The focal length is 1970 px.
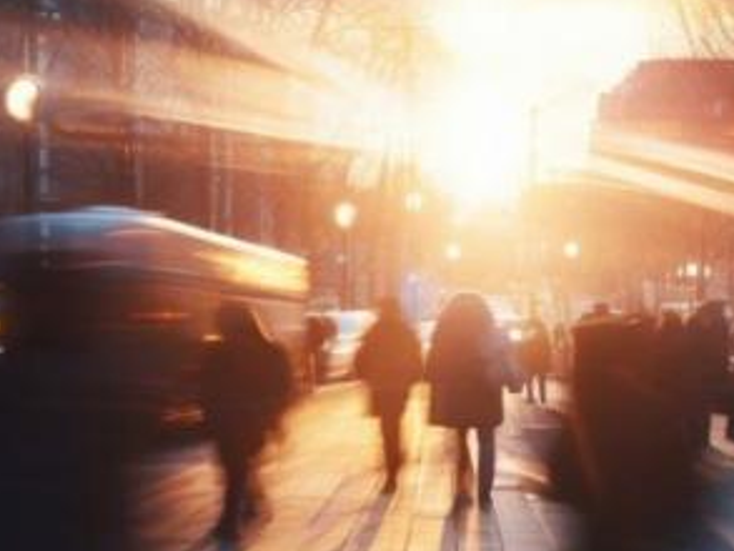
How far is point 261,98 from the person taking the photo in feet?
163

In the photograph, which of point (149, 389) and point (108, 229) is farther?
point (108, 229)

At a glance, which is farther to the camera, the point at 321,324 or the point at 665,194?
the point at 665,194

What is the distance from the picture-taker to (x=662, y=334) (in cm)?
685

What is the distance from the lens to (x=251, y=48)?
47.0 m

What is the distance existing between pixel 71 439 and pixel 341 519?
11.1m

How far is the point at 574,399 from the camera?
22.3 ft

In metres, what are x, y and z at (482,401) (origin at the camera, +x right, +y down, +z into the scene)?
(1.01, 1.11, 17.24)

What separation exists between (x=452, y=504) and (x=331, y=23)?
106 feet

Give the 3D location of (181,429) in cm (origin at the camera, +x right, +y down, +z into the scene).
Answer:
(-265, 221, 2832)

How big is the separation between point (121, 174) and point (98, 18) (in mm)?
3862

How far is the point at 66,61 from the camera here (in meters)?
49.1

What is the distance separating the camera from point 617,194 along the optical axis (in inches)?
2705

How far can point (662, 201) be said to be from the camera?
66.4 metres

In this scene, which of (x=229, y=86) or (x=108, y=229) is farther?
(x=229, y=86)

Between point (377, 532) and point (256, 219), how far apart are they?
155 feet

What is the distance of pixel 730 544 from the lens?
14243mm

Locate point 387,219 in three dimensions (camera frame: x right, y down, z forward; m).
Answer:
(0.66, -1.83, 64.06)

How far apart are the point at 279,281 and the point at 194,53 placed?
8488mm

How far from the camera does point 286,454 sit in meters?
24.5

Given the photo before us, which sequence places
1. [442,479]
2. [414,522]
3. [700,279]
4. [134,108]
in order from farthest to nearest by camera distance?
1. [700,279]
2. [134,108]
3. [442,479]
4. [414,522]

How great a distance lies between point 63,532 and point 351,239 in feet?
218

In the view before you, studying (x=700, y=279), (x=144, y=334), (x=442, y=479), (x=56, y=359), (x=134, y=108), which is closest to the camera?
(x=56, y=359)
